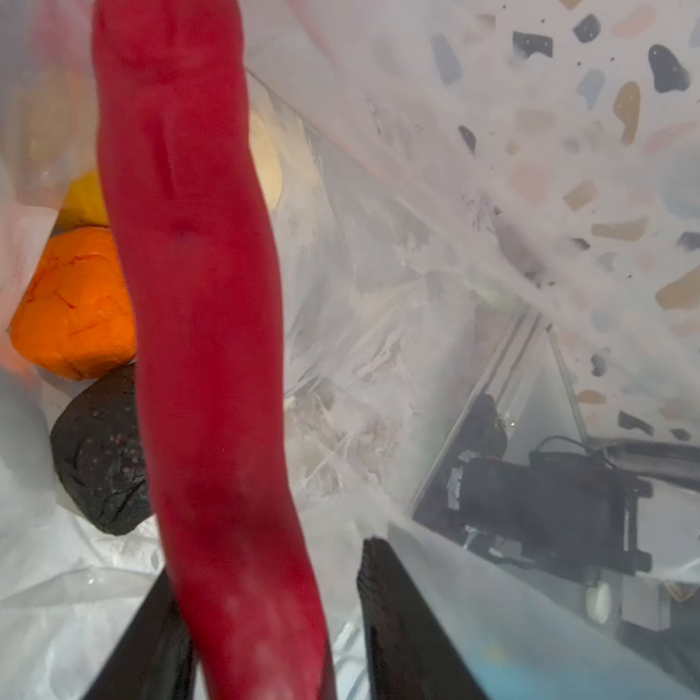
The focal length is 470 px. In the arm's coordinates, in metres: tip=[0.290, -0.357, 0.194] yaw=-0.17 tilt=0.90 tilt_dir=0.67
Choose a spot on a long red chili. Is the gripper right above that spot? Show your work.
Long red chili: pixel (189, 217)
Where the gripper would land: (75, 483)
Error right in the image ≈ -0.030 m, after correcting for the viewing angle (in raw pixels, the point is right of the landing spot)
Error up in the image ≈ 0.060 m
Image right, in the arm's axes = (cos(yaw), sin(yaw)) = (cos(-0.17), sin(-0.17)) = (0.986, -0.169)
Image up, in the arm's axes = (-sin(yaw), cos(yaw)) = (0.169, 0.986)
Move = error right × image right + error up × image up = -0.030 × (0.986, -0.169) + 0.060 × (0.169, 0.986) = (-0.019, 0.064) m
Target = tip + move = (0.290, -0.357) + (-0.019, 0.064) = (0.271, -0.293) m
Distance to move = √((-0.019)² + 0.064²) = 0.067 m
Lined up (within 0.02 m)? 0.067 ≥ 0.02, so no
